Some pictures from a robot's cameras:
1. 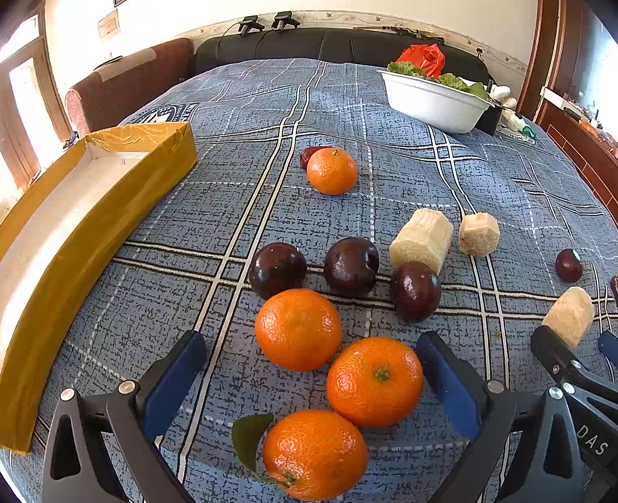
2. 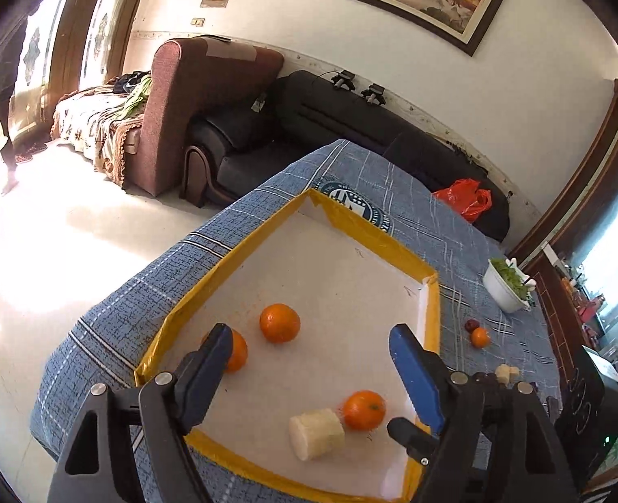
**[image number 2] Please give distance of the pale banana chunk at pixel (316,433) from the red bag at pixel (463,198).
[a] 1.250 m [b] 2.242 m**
a

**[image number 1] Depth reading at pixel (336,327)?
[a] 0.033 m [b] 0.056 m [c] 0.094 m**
c

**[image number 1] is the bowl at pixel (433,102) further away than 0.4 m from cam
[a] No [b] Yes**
a

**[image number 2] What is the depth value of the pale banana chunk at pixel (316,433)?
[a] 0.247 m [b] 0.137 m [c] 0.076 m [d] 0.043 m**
b

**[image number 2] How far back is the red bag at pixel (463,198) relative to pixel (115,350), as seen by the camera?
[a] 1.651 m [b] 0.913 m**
b

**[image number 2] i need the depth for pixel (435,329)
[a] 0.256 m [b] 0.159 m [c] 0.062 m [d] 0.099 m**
a

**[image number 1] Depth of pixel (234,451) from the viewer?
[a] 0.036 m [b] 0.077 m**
b

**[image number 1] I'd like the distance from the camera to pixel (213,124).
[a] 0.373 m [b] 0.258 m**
b

